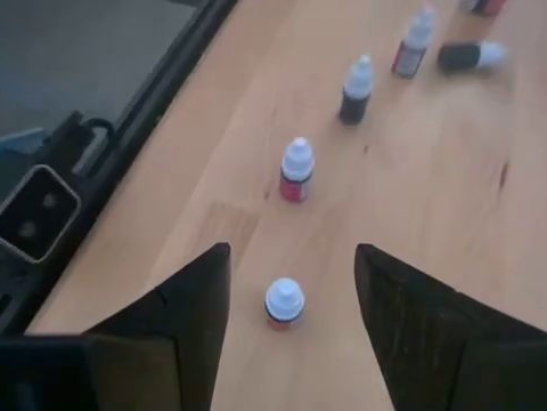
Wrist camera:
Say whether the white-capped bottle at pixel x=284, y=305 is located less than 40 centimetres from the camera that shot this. yes
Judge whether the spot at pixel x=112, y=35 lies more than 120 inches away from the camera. no
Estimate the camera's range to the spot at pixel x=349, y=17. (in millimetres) about 318 millimetres
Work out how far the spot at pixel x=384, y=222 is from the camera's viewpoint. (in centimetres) about 22.5 centimetres
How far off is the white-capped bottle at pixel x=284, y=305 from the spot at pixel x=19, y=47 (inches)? about 78.1 inches
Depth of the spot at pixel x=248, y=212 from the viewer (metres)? about 0.229 metres
